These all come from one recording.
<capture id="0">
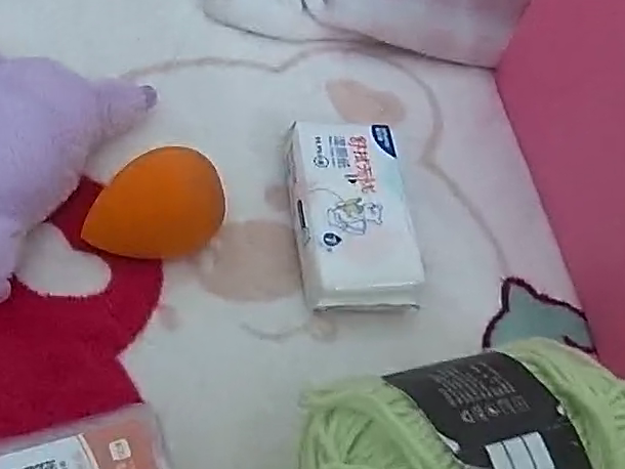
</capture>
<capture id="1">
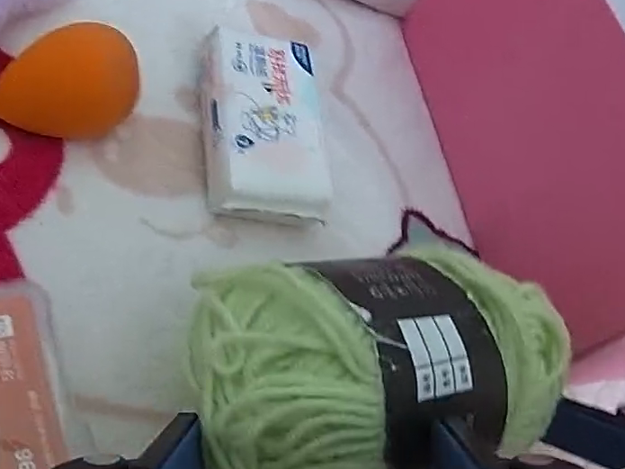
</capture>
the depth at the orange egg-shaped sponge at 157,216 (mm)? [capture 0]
I'd say 262 mm.
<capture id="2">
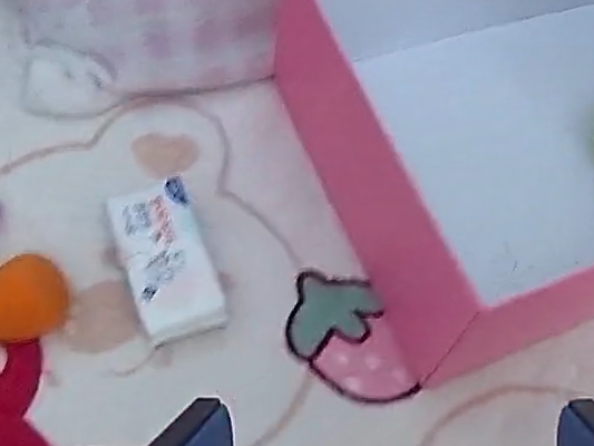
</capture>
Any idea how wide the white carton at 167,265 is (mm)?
44 mm, roughly.
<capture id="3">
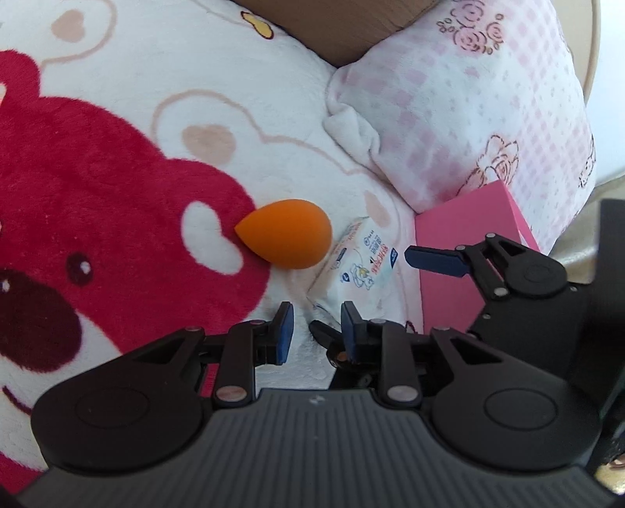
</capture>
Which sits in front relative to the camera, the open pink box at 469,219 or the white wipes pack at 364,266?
The closer one is the white wipes pack.
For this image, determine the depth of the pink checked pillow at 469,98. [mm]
Approximately 242 mm.
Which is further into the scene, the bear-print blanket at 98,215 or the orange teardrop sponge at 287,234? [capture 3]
The orange teardrop sponge, I'd say.
